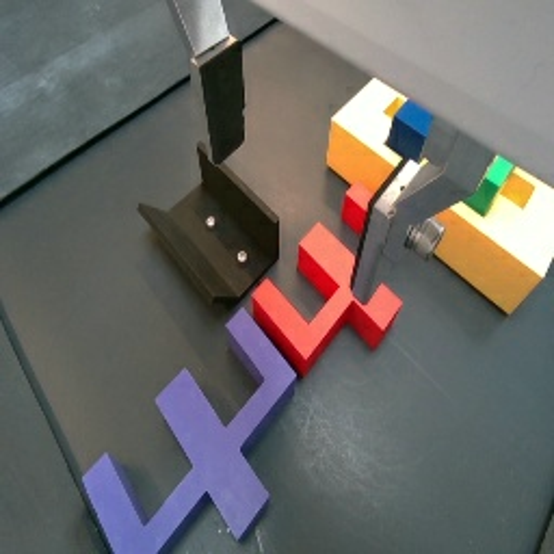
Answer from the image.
Is the separation between the fixture near (213,236) and the camera under 800 mm?
Yes
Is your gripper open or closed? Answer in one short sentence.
Your gripper is open.
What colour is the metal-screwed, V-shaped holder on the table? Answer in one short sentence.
The holder is black.
What's the range from the camera to the red block near (332,319), in mm? Use a full sentence.
The red block near (332,319) lies at roughly 296 mm from the camera.
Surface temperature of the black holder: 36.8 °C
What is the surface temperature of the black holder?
36.8 °C
How much distance lies between the fixture near (213,236) and the red block near (332,319), point to point, in mm? Use a full sentence.
As the crow flies, the fixture near (213,236) to the red block near (332,319) is 147 mm.
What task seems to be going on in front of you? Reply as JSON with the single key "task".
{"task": "handling coloured puzzle-like blocks"}
